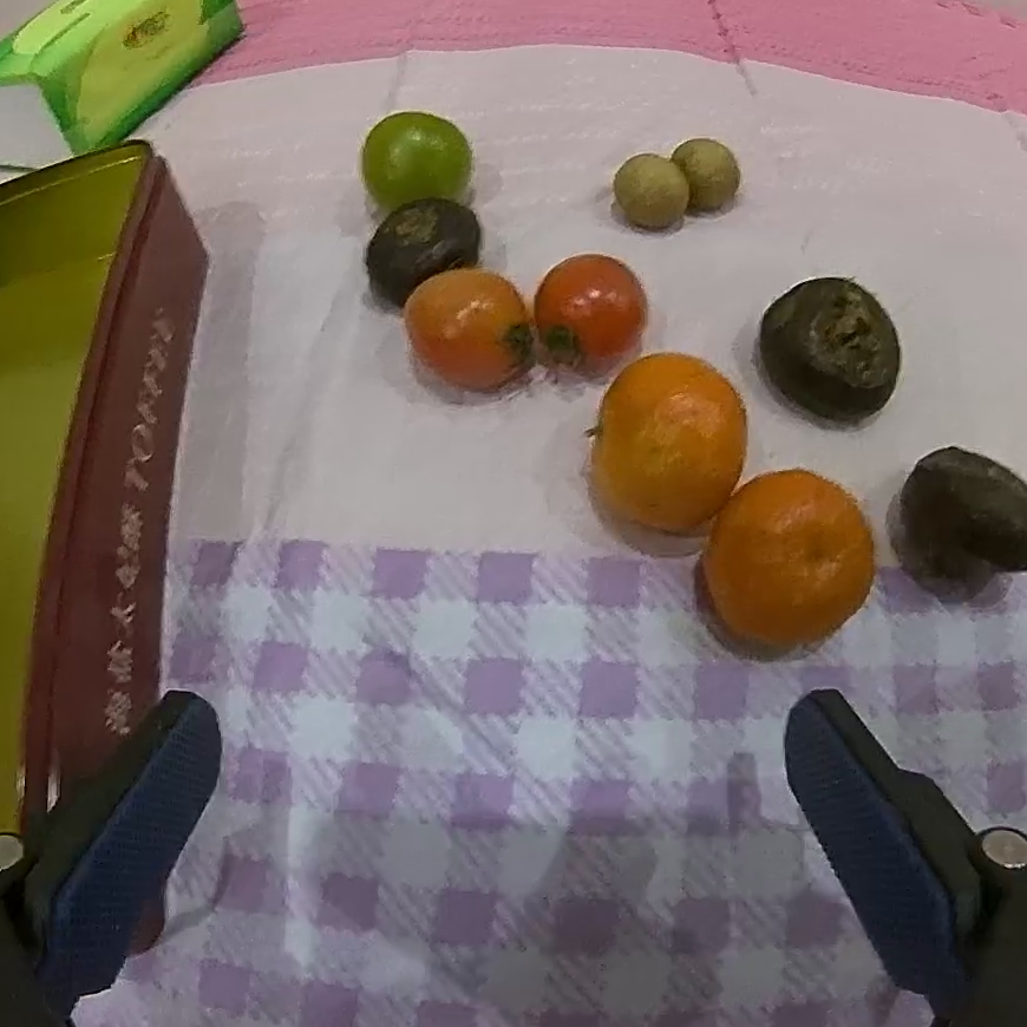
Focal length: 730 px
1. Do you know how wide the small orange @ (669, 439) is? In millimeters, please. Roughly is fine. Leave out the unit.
33
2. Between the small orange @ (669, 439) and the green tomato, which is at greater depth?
green tomato
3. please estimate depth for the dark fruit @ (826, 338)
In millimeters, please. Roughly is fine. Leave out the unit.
174
